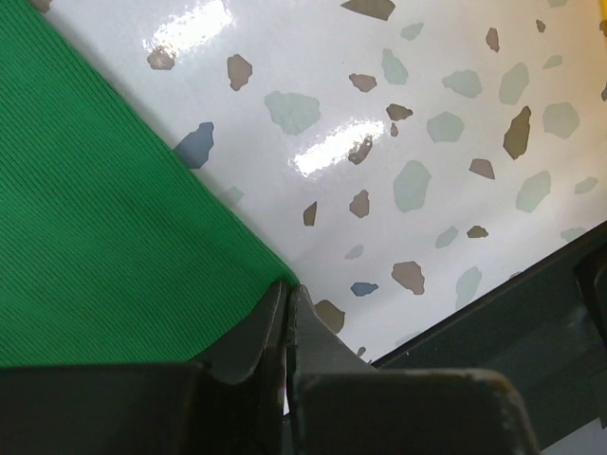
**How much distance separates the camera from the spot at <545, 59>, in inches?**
5.6

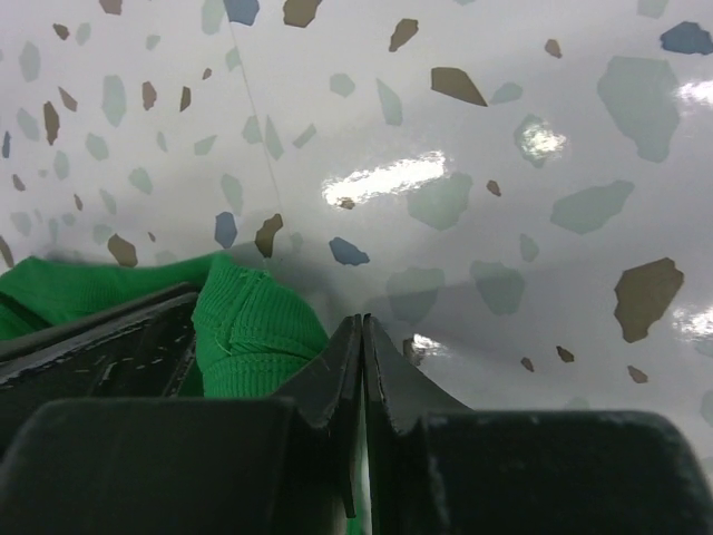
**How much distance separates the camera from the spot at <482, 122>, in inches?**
4.9

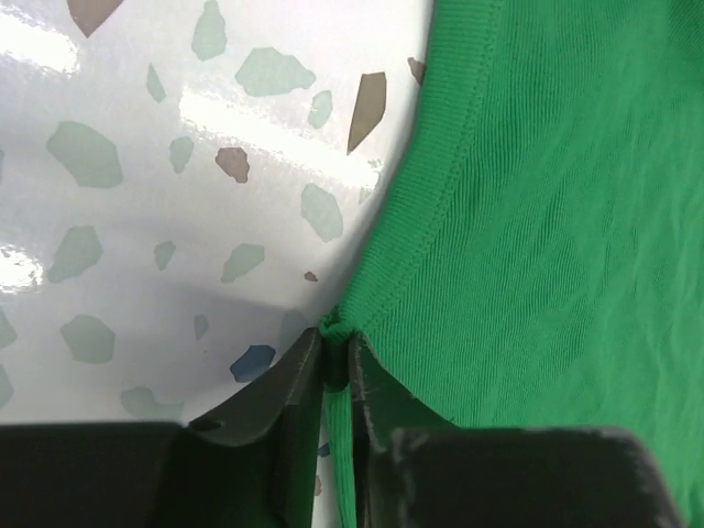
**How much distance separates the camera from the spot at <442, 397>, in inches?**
7.1

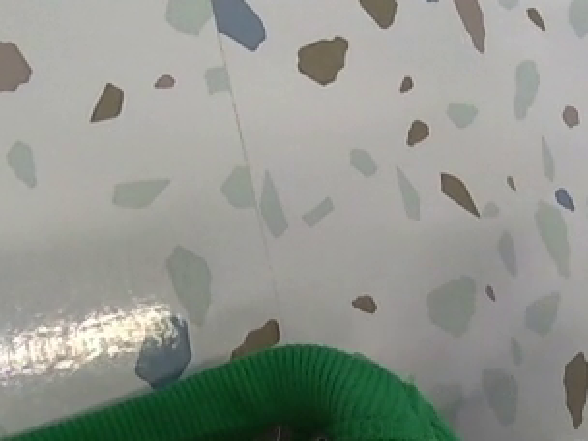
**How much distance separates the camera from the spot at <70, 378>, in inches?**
5.7

